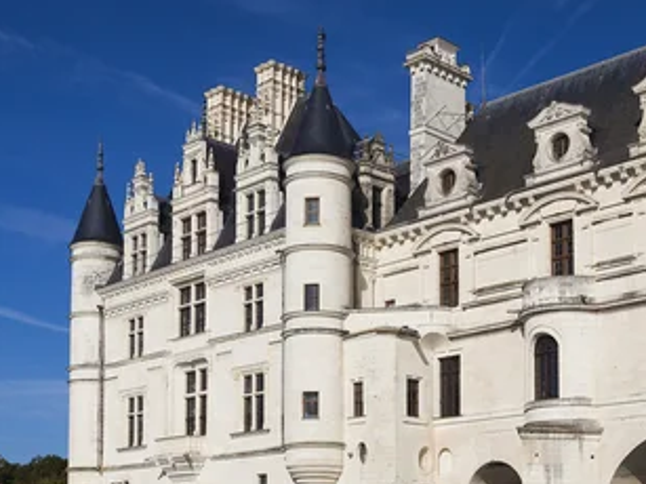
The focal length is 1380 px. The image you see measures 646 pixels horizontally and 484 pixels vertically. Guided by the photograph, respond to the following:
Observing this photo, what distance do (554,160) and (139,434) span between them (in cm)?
1762

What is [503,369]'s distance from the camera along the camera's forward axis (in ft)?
113

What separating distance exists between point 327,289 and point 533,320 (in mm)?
6743

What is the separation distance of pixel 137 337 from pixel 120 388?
1747mm

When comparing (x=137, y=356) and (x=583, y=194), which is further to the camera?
(x=137, y=356)

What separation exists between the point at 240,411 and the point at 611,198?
13388 millimetres

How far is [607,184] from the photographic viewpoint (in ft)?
107

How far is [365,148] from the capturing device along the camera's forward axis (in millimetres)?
41065

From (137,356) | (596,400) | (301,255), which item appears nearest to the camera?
(596,400)

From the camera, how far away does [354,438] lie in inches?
1427

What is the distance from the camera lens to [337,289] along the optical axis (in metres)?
37.4

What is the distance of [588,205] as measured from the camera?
33.0 meters

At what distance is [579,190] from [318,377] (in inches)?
342

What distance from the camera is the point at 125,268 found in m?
47.1

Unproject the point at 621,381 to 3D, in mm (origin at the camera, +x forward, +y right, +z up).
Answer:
(31358, 6905, -3232)

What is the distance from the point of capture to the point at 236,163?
43.6 metres

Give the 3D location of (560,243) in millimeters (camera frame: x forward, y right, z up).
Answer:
(33925, 5906, -19)

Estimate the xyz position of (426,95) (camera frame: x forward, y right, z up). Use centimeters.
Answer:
(4190, 314, 444)

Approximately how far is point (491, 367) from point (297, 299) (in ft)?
18.9

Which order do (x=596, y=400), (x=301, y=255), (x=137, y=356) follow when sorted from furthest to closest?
(x=137, y=356) > (x=301, y=255) > (x=596, y=400)

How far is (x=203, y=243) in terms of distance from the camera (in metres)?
43.7

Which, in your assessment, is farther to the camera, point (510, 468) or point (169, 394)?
point (169, 394)

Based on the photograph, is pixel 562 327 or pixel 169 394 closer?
pixel 562 327
